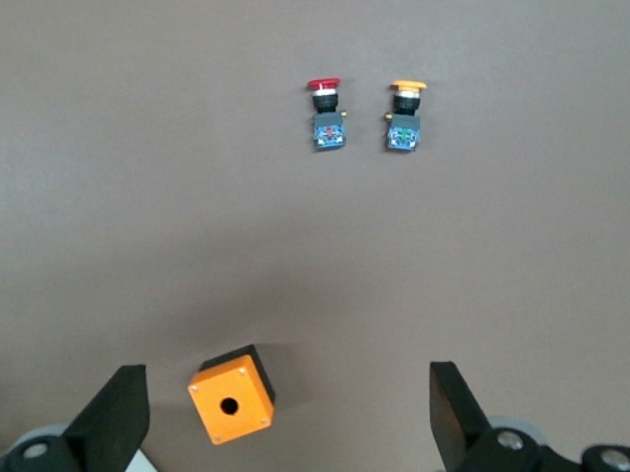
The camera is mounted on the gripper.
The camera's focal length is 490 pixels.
Q: What's the remaining forward stroke to the orange box at x=231, y=396?
[A] 2.569 meters [B] 0.361 meters [C] 0.695 meters [D] 1.336 meters
A: B
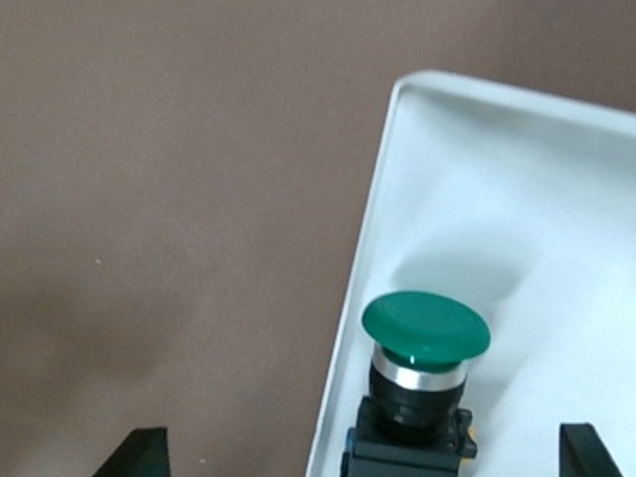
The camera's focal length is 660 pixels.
Q: What's the remaining forward stroke to the button at x=412, y=424, in m?
A: 0.018 meters
